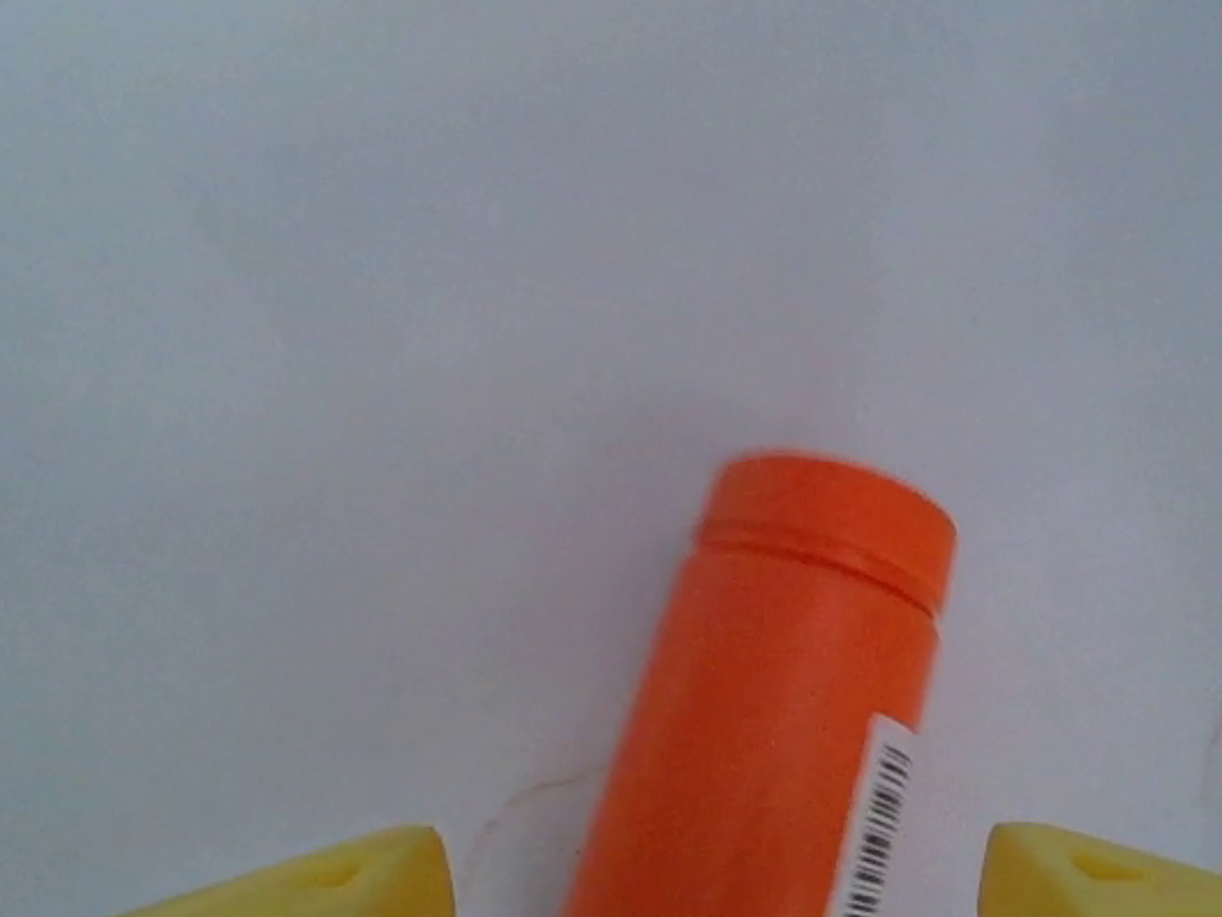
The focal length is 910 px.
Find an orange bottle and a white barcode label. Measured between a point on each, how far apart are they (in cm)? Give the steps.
Orange bottle: pixel (724, 906), depth: about 14.1 cm
White barcode label: pixel (872, 830), depth: about 15.0 cm
Difference in the image plane: about 2.6 cm
Depth difference = 15.0 - 14.1 = 0.9 cm
Total distance = sqrt(difference in the image plane^2 + depth difference^2) = sqrt(2.6^2 + 0.9^2) = 2.8 cm
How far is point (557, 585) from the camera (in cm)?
20.6
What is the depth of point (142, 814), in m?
0.19
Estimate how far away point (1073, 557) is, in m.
0.21
